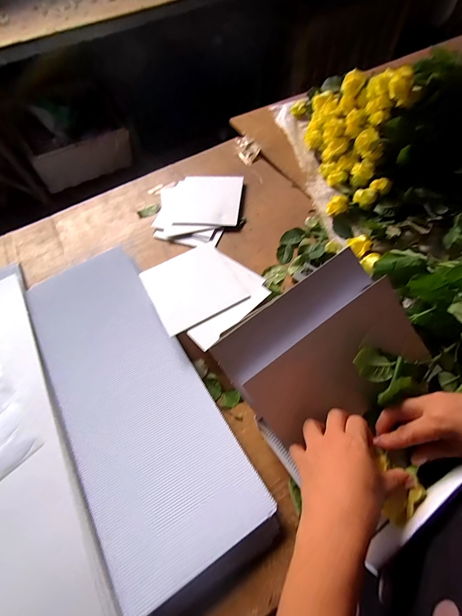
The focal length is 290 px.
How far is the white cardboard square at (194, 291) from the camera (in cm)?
53.8
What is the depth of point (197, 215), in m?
0.709
